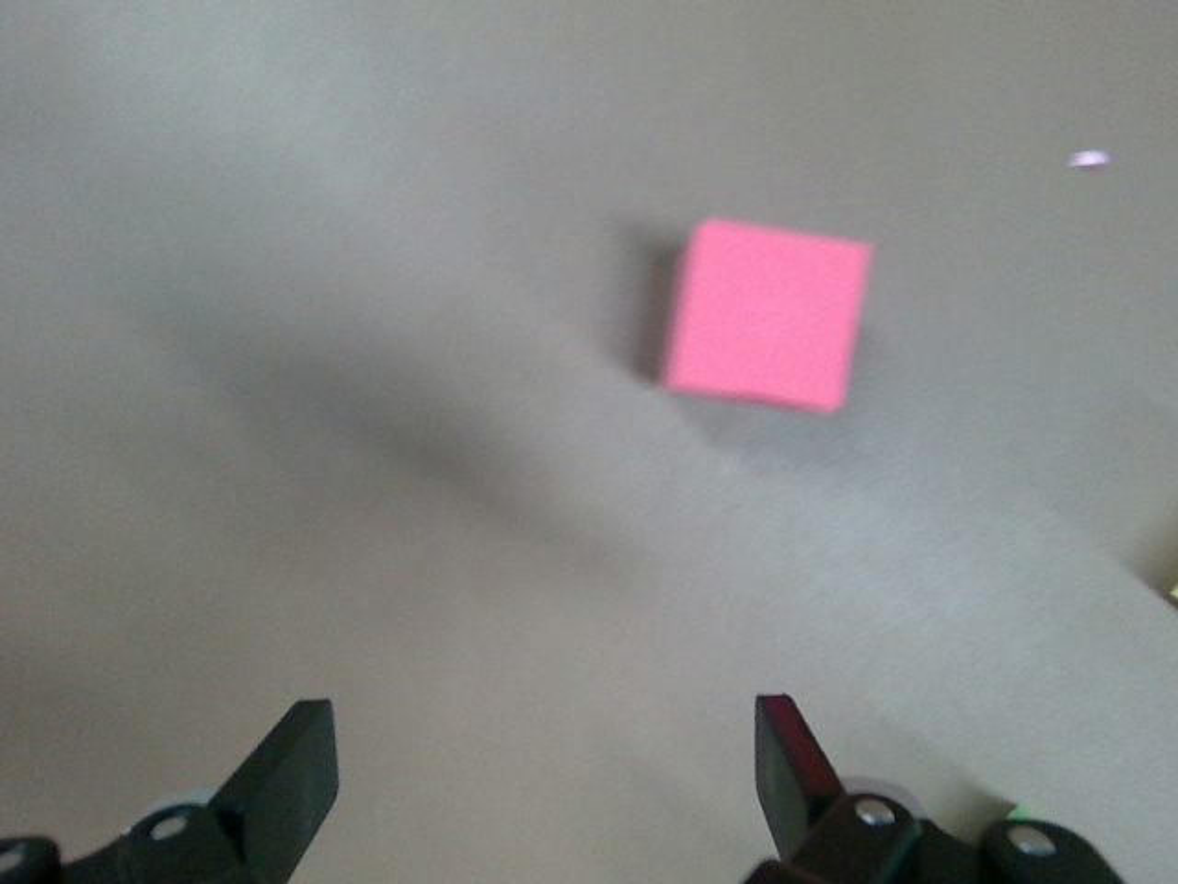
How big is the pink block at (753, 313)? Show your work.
Real size ≈ 6.2 cm
Opposite edges: (678, 301), (856, 330)
Size in the image = √((856 - 678)² + (330 - 301)²) = 180 px
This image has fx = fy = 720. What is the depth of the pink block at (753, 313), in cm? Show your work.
Distance = focal length · real size / size in the image = 720 · 6.2 / 180 = 24.8 cm
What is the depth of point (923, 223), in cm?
30.2
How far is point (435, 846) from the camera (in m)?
0.318
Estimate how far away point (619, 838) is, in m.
0.318
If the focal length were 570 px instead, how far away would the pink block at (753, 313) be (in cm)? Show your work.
Distance = focal length · real size / size in the image = 570 · 6.2 / 180 = 19.6 cm
